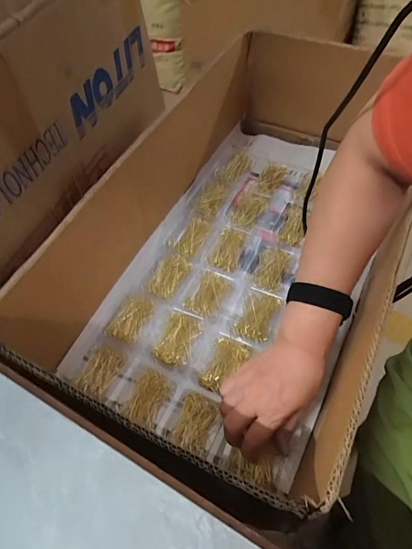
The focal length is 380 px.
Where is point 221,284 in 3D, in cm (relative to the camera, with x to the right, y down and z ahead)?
(2.2, 1.6, 55.5)

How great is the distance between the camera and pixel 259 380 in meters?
0.391

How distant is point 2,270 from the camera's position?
18.40 inches

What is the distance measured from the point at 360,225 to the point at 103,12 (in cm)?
49.9

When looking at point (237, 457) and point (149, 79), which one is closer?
point (237, 457)

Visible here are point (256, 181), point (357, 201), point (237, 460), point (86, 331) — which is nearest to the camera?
point (357, 201)

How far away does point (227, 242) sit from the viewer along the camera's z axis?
0.592 metres

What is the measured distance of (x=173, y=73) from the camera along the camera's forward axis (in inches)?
79.88

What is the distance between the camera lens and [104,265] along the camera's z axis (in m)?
0.535

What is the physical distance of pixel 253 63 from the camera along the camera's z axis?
659 millimetres

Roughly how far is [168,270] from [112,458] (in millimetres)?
380

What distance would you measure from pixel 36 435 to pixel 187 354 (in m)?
0.293

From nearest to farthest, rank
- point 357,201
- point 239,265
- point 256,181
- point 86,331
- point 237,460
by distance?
point 357,201
point 237,460
point 86,331
point 239,265
point 256,181

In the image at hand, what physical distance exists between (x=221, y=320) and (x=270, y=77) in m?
0.453

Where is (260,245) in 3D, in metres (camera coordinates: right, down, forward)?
(0.086, -0.044, 0.599)

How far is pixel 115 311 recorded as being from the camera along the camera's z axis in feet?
1.742

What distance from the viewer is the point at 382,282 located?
38.5cm

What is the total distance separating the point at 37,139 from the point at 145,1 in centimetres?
170.2

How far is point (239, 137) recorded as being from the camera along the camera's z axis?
2.445ft

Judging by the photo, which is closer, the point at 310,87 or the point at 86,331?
the point at 86,331

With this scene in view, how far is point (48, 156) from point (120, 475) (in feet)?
1.433

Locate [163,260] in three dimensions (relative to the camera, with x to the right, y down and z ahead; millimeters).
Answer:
(-65, -20, 575)

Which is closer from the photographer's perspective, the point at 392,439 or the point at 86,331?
the point at 392,439
